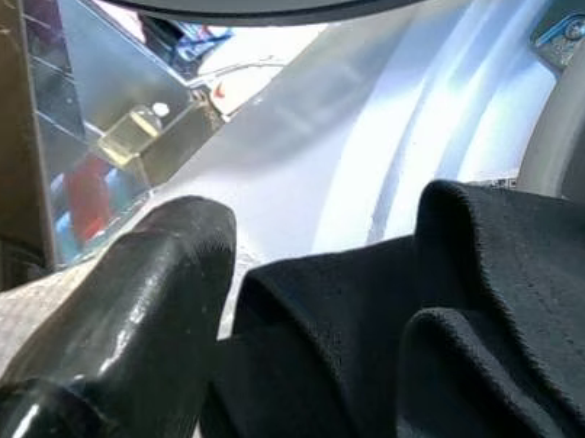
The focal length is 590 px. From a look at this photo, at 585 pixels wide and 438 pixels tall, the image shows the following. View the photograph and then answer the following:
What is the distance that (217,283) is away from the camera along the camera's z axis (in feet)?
0.280

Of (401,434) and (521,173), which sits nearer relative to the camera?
(401,434)

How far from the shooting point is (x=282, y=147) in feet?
0.805

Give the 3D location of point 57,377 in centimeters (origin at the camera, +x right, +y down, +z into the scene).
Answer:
(-2.3, 1.6, 5.9)

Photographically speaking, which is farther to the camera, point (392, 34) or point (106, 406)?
point (392, 34)

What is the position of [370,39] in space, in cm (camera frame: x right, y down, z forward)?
(3.3, -7.5, 24.3)

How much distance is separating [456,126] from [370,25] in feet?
0.195

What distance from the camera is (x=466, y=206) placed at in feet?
0.372

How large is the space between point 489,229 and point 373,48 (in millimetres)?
154

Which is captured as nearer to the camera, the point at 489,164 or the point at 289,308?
the point at 289,308

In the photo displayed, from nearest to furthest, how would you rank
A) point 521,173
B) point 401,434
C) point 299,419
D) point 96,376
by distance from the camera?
point 96,376, point 401,434, point 299,419, point 521,173

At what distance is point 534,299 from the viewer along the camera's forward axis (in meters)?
0.093

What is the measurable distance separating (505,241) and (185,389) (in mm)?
63

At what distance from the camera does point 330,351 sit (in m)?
0.128

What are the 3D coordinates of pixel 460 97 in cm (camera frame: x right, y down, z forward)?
(6.7, -4.8, 22.6)

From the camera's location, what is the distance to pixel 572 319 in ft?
0.295

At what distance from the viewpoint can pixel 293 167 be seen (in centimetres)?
23.8

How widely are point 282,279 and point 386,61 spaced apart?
0.429 feet

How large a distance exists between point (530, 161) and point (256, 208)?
0.107m

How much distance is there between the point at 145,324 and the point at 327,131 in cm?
18.1

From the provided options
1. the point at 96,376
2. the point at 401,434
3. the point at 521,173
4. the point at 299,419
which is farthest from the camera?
the point at 521,173

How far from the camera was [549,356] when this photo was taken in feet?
0.274

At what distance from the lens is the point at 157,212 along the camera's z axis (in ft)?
0.281
